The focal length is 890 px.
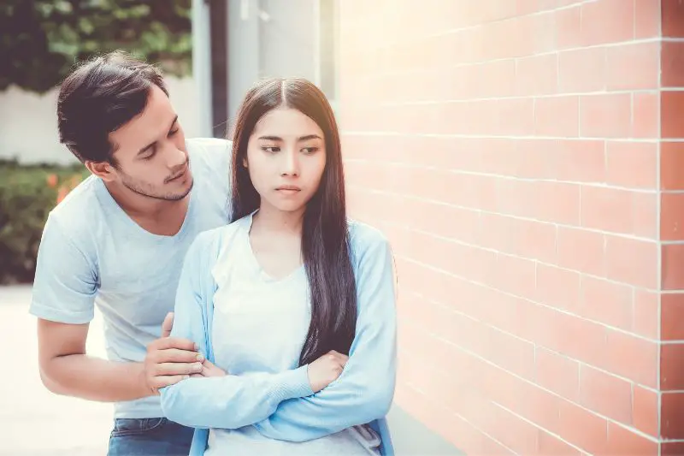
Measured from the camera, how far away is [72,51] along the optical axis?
10641mm

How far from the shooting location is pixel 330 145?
2.10 m

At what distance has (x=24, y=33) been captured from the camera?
34.6ft

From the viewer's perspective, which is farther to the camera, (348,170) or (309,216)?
(348,170)

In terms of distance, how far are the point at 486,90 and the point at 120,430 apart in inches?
61.7

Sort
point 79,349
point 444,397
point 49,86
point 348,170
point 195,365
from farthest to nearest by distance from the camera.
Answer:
point 49,86 → point 348,170 → point 444,397 → point 79,349 → point 195,365

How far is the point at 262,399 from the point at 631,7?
3.98 ft

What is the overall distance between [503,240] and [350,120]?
4.42 ft

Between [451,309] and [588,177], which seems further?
[451,309]

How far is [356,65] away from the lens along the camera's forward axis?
3.79 meters

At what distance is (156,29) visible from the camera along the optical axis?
10586 mm

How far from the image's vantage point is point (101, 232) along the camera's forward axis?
2.62m

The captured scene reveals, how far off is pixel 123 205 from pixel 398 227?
3.87 ft

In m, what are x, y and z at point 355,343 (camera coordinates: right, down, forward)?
(0.03, 0.26, 1.98)

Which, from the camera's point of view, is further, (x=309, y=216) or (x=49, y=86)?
(x=49, y=86)

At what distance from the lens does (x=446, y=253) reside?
3070 mm

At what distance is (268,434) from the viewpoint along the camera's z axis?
195 cm

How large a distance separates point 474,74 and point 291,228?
984mm

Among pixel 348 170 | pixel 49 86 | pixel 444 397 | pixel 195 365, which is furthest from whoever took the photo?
pixel 49 86

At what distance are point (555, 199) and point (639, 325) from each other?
1.51 feet

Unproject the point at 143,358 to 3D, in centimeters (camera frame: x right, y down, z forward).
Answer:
(-62, 41, 279)

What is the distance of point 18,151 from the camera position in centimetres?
1107

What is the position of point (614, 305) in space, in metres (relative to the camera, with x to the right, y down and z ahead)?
(0.66, 0.19, 2.15)
